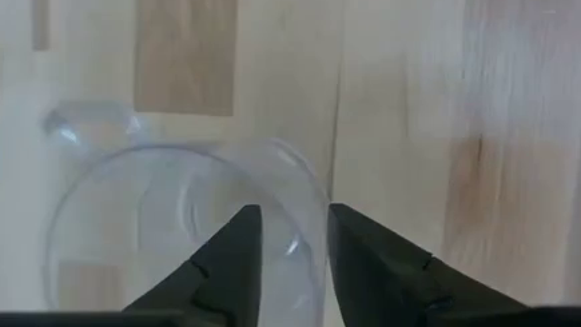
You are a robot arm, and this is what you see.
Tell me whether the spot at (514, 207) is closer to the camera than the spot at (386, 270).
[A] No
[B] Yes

A

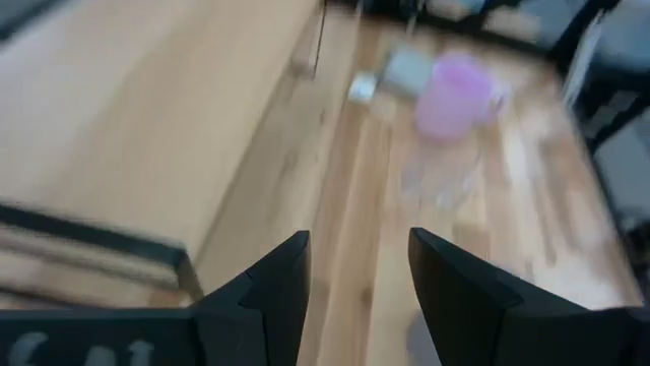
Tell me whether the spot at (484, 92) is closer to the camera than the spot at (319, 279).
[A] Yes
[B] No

B

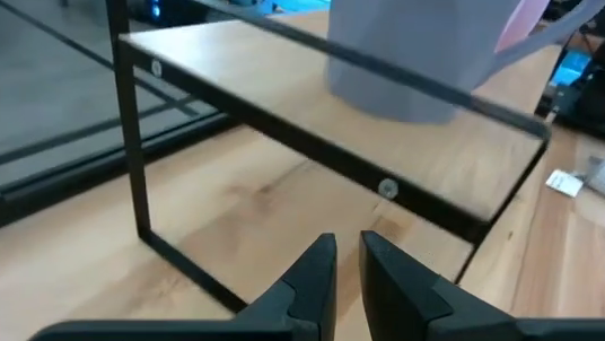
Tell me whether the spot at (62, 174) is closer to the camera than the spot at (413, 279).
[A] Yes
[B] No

B

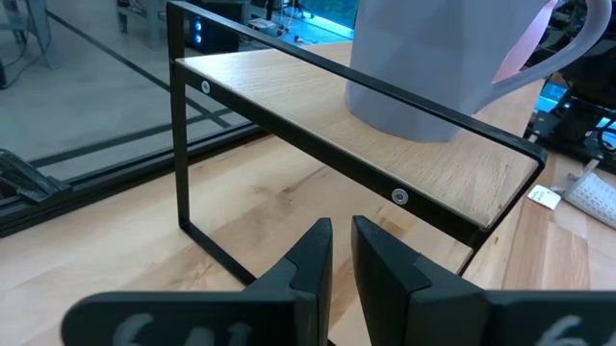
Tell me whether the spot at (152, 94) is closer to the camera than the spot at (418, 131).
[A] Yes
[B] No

B

